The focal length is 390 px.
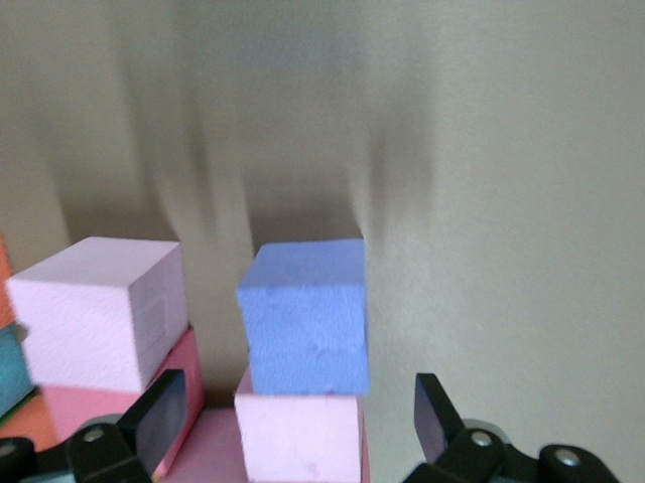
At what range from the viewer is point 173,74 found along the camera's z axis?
202mm

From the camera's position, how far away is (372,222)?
0.219 m

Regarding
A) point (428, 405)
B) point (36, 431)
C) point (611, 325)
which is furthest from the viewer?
point (36, 431)

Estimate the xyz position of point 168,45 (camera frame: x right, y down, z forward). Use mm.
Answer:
(-80, -102, 197)

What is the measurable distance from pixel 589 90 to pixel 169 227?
0.767ft

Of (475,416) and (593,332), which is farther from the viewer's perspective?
(475,416)

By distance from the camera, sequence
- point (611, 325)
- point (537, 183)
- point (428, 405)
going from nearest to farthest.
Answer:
point (428, 405) → point (537, 183) → point (611, 325)

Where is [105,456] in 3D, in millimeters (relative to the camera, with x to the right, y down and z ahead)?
(-50, 48, 89)

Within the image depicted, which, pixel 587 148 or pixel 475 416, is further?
pixel 475 416

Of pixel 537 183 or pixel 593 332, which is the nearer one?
pixel 537 183

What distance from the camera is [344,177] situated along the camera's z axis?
0.212m

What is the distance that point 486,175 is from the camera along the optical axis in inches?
8.10

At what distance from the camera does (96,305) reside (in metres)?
0.181

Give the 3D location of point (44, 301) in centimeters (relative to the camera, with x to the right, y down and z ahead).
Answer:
(-13.2, 2.6, 18.2)

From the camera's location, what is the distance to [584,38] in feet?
0.595

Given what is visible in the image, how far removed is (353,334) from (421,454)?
155 mm

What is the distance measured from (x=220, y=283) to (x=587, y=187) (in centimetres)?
21.2

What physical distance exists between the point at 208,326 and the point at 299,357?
0.095 meters

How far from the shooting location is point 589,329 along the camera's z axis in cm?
23.0

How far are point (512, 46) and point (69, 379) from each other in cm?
27.4

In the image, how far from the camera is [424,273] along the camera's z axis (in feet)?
0.744

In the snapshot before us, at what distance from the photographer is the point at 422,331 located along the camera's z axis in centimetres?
24.0

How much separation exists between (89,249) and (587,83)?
0.274 m
